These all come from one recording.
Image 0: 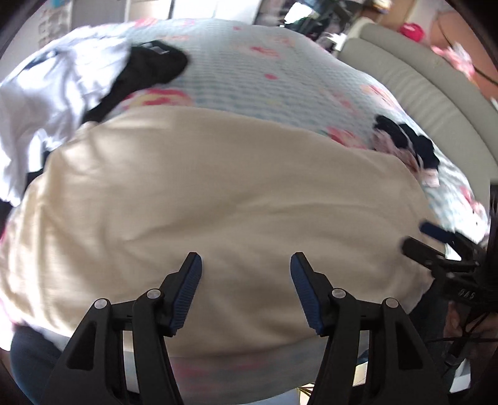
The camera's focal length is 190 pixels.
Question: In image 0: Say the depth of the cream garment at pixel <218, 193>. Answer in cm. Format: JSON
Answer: {"answer_cm": 15.7}

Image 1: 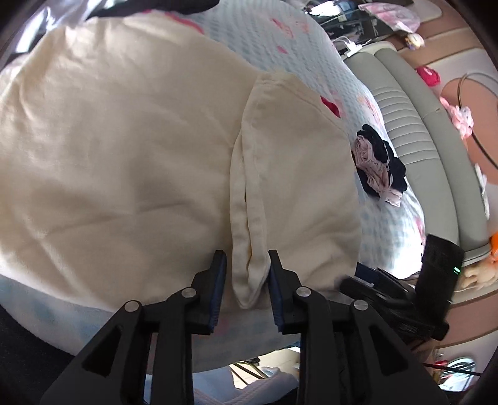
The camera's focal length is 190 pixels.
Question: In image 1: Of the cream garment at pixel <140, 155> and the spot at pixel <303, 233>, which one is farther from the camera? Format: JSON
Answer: {"answer": "spot at pixel <303, 233>"}

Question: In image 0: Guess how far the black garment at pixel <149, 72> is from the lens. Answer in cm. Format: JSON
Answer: {"answer_cm": 23.9}

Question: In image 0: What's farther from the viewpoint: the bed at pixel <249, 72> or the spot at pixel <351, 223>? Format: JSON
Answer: {"answer": "bed at pixel <249, 72>"}

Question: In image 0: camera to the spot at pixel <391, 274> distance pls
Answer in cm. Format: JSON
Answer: {"answer_cm": 15.5}

